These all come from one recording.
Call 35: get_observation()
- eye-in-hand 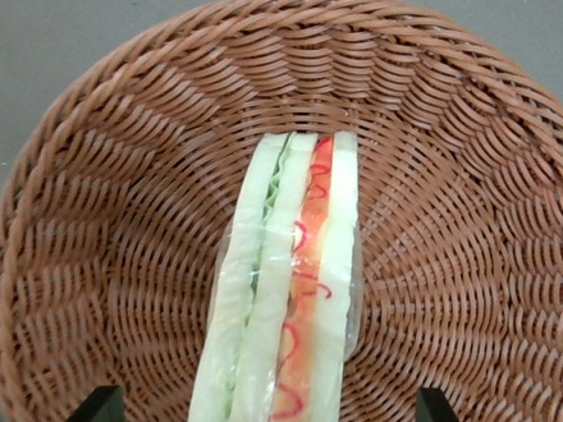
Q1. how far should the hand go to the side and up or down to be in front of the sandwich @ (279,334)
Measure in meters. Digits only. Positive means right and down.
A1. [0.002, -0.018]

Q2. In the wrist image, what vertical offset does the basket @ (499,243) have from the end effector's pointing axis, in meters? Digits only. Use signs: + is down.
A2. -0.032

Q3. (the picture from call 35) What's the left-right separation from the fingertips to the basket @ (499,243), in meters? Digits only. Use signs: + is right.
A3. 0.113

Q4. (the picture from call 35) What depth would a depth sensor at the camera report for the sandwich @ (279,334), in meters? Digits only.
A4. 0.170

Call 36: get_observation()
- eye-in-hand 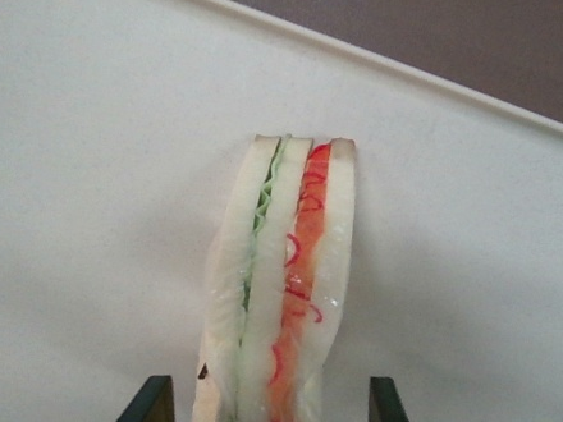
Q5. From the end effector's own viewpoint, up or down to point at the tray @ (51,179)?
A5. up

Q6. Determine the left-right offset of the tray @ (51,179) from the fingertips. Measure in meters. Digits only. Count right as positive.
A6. -0.108

